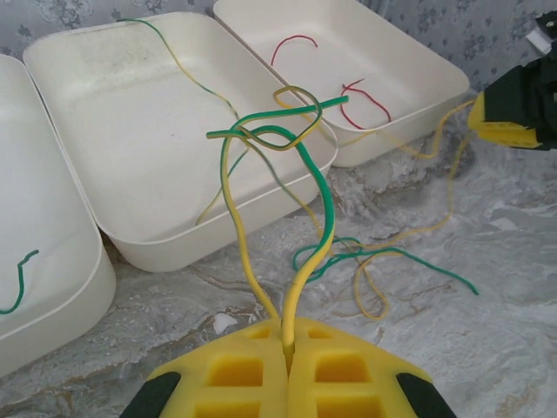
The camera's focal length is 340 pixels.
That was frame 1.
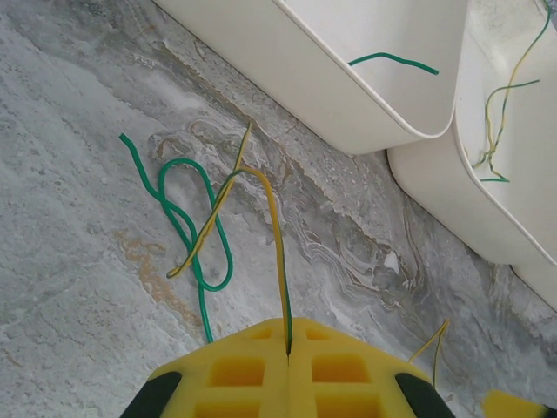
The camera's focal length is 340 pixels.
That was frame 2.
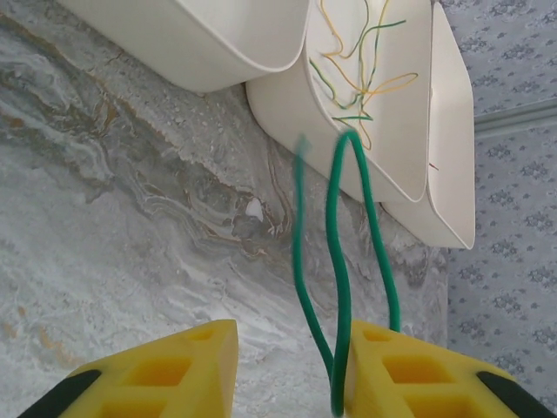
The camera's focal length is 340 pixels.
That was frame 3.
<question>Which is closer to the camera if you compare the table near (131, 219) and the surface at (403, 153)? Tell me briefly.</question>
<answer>Closer: the table near (131, 219)</answer>
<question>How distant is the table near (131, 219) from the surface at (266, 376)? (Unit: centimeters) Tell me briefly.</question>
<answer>Around 17.6cm, point to point.</answer>
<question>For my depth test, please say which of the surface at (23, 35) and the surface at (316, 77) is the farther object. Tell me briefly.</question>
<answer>Looks like the surface at (316, 77).</answer>
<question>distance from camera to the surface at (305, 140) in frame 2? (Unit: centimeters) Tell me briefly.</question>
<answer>It's about 26.8cm away.</answer>
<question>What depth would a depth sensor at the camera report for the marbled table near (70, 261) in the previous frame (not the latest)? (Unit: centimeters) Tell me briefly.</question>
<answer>The camera is 16.5cm from the marbled table near (70, 261) in the previous frame (not the latest).</answer>
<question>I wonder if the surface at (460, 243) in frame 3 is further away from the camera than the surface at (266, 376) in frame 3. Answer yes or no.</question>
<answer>yes</answer>
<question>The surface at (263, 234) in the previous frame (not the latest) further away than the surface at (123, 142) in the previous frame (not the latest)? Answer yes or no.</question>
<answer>yes</answer>
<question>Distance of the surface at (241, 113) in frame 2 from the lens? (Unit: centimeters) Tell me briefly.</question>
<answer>I'd say 23.7cm.</answer>
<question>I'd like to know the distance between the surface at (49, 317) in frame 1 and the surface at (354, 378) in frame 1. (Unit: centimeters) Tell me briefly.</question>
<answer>It's about 24.4cm.</answer>
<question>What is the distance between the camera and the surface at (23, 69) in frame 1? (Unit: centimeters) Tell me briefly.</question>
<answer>The camera is 39.7cm from the surface at (23, 69) in frame 1.</answer>
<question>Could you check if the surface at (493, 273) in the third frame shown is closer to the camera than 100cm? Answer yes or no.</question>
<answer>yes</answer>
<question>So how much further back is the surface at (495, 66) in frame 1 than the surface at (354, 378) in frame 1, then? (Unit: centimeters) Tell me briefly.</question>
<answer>Something like 55.7cm.</answer>
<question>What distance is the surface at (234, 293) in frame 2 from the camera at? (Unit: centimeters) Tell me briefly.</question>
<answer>Estimated at 21.3cm.</answer>
